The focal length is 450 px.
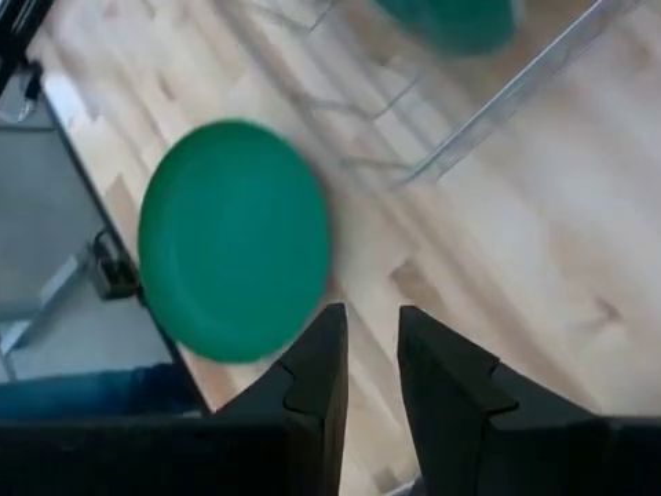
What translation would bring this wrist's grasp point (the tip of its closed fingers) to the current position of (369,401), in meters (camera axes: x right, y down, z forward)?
(0.026, 0.125, 0.307)

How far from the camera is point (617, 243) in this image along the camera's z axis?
0.33m

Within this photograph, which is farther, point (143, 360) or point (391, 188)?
point (143, 360)

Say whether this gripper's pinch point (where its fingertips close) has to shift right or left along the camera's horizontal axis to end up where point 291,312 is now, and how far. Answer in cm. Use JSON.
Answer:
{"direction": "left", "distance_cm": 5.0}

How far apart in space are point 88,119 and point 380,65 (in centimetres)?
43.9

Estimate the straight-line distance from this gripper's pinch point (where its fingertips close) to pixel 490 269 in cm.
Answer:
28.3

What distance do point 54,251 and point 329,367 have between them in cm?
233.5

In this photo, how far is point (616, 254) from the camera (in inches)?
12.80

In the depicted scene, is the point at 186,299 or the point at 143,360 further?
the point at 143,360

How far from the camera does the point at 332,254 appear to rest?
0.44 metres

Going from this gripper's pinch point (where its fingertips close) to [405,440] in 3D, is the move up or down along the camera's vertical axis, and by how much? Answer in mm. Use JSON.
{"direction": "down", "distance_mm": 154}

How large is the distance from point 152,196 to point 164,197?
14mm

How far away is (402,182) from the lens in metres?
0.40

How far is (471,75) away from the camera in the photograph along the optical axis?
372 millimetres

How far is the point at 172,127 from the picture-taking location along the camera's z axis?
543mm

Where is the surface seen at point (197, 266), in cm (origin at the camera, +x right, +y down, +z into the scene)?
(-15.3, 2.1, 51.3)

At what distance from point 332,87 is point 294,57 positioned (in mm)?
60

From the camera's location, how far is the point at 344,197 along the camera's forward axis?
0.43 meters

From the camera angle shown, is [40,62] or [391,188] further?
[40,62]

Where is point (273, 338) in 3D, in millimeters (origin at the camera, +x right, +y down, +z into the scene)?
(-59, 93, 456)

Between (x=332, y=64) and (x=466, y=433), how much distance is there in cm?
42.4

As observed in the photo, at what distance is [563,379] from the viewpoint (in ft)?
1.10

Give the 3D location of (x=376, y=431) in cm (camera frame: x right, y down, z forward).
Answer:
(4.3, 17.2, 41.3)

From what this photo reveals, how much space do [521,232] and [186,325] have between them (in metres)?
0.37

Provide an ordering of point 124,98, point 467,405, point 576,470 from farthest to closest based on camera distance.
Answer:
point 124,98 > point 467,405 > point 576,470

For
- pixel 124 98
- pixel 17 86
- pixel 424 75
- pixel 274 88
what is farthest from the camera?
pixel 17 86

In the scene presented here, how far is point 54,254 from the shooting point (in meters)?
2.03
